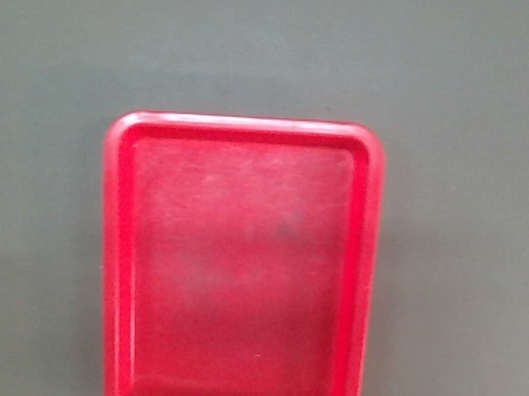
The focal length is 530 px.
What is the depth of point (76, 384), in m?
0.579
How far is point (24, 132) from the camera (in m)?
0.523
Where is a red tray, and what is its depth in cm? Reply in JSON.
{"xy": [242, 219], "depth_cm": 54.1}
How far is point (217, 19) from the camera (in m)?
0.501
